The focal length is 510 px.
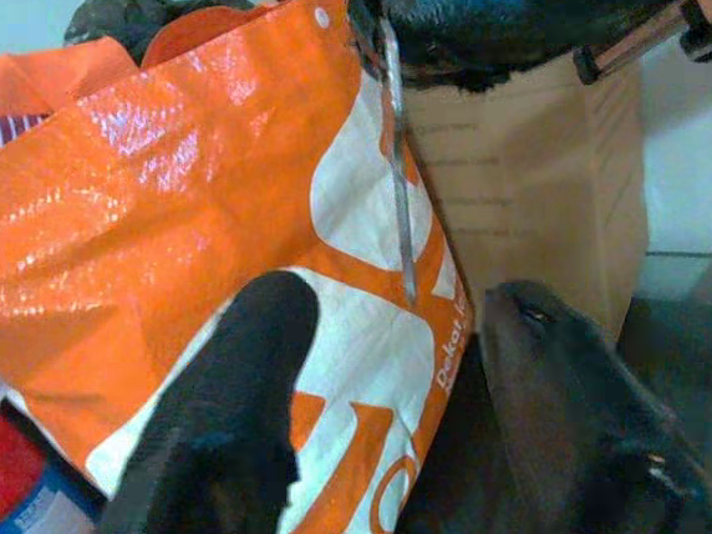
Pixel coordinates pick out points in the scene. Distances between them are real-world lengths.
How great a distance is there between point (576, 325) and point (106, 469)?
27.7 centimetres

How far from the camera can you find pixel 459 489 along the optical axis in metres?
0.379

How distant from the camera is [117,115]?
8.66 inches

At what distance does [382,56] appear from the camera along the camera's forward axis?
3.04 inches

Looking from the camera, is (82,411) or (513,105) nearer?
(82,411)

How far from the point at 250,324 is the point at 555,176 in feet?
1.158

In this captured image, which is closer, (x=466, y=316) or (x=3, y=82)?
(x=3, y=82)

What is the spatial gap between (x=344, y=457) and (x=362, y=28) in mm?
280

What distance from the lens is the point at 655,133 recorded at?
19.60 inches

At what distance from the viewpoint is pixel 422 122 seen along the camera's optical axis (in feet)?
1.333

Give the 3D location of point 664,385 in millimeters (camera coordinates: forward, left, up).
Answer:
(412, -250, -96)

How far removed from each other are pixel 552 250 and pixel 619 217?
72 mm

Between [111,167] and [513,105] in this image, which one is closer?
[111,167]

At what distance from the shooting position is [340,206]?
0.985 ft

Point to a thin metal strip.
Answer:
[403, 201]

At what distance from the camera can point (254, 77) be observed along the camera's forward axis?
0.841 feet

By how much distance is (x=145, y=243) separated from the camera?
23.0 cm

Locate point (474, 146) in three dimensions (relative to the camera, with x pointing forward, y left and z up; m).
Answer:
(0.395, -0.092, 0.094)
